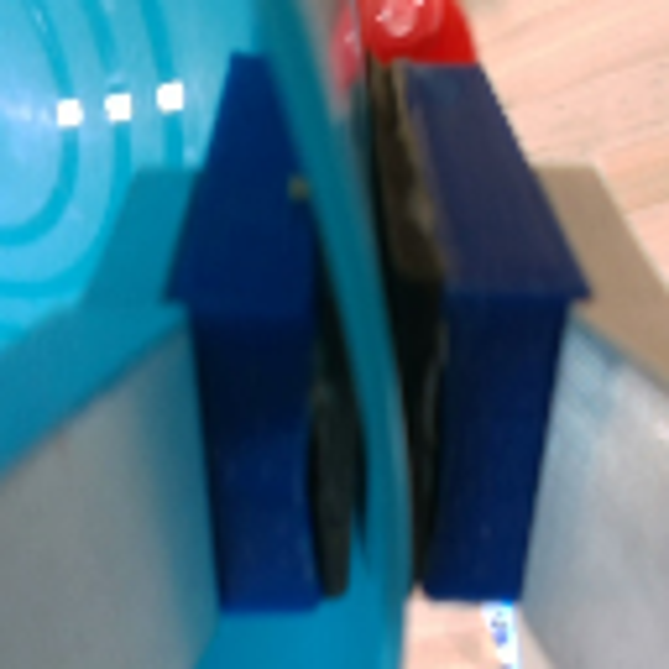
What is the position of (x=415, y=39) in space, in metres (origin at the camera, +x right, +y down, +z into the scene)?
(0.044, -0.120, 0.354)

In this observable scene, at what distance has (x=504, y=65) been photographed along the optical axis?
0.373m

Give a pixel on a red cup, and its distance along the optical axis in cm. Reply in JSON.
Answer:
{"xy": [415, 28], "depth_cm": 35.4}

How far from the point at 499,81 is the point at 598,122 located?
0.062 meters

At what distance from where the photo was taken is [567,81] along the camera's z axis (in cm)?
37.4

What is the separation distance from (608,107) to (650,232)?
0.070m

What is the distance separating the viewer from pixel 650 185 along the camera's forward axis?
39.4 centimetres

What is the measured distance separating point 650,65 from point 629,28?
2.1cm

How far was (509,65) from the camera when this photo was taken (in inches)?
14.66

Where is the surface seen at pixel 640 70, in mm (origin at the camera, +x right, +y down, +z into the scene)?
(172, -111, 368)

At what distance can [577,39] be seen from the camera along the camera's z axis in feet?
1.193

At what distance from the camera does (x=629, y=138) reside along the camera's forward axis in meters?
0.384

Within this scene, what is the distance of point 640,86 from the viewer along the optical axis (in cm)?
37.1

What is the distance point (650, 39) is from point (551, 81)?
5.4 cm

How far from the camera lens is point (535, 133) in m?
0.387
